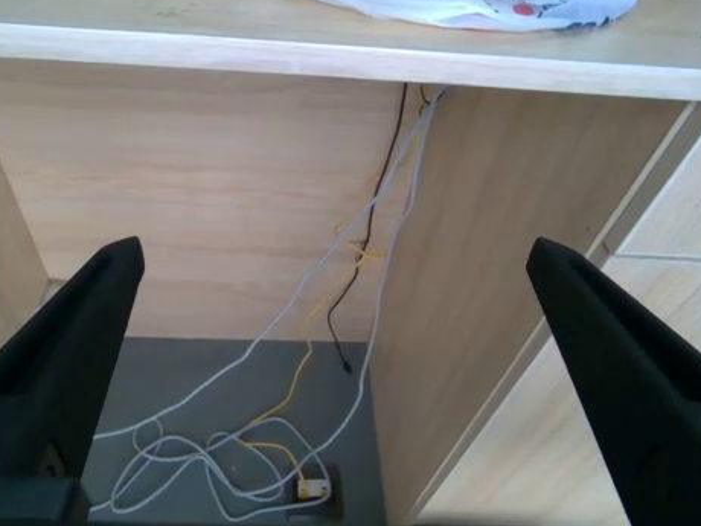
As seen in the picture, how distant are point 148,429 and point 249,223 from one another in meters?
0.504

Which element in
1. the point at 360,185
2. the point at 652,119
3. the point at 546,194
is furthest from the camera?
the point at 360,185

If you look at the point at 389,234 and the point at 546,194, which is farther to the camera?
the point at 389,234

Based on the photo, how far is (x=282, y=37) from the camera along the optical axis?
0.885 ft

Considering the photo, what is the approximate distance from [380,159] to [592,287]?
820 mm

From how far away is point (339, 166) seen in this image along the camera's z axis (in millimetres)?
923

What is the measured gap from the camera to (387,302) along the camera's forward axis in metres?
1.095

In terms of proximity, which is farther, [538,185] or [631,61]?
[538,185]

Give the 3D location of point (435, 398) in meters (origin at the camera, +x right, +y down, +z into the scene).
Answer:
(0.130, 0.209, 0.795)

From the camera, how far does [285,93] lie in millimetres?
822

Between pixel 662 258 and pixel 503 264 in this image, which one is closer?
pixel 662 258

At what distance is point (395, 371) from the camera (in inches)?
40.18

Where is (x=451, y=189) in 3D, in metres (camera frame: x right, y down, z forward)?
(0.147, -0.102, 0.762)

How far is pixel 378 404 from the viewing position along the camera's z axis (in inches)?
44.92

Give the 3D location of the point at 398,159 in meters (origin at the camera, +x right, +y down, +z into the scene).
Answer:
(0.084, -0.174, 0.901)

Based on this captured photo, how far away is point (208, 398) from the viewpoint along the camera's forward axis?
113.7 centimetres

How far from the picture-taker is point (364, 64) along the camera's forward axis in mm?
279

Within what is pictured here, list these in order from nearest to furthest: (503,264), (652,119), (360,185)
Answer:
(652,119) < (503,264) < (360,185)

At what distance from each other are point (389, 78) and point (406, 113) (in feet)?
1.913

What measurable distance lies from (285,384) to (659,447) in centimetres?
114.1

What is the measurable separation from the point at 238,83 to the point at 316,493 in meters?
0.796

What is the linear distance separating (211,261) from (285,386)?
343mm

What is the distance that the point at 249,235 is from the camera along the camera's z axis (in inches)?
40.20
